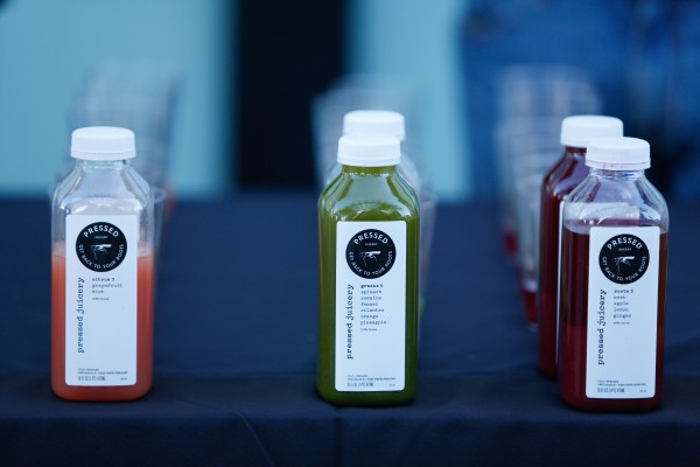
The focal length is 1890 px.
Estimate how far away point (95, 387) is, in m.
1.234
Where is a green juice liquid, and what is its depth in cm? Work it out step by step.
Position in the image: (365, 208)
Endpoints: (363, 404), (368, 168)
Size in pixels = sqrt((368 - 363)^2 + (404 - 168)^2) = 236 px
Actual size ≈ 15.1 cm
Distance = focal length * actual size / size in pixels = 1890 * 15.1 / 236 = 120.9 cm
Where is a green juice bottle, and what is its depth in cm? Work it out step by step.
Position in the image: (368, 277)
Endpoints: (365, 405), (370, 134)
Size in pixels = sqrt((370 - 365)^2 + (405 - 134)^2) = 271 px
Actual size ≈ 17.4 cm
Distance = focal length * actual size / size in pixels = 1890 * 17.4 / 271 = 121.4 cm
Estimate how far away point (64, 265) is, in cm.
121.9
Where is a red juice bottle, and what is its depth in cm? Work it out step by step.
Position in the image: (103, 272)
Endpoints: (100, 398), (103, 127)
Size in pixels = sqrt((103 - 100)^2 + (398 - 127)^2) = 271 px
Actual size ≈ 17.6 cm
Distance = focal length * actual size / size in pixels = 1890 * 17.6 / 271 = 122.7 cm
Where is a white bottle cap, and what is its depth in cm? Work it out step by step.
Position in the image: (588, 129)
Endpoints: (561, 133), (621, 124)
Size in pixels = sqrt((621 - 561)^2 + (133 - 124)^2) = 61 px
Actual size ≈ 4.1 cm
Distance = focal length * actual size / size in pixels = 1890 * 4.1 / 61 = 127.0 cm
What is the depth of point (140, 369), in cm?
124.0
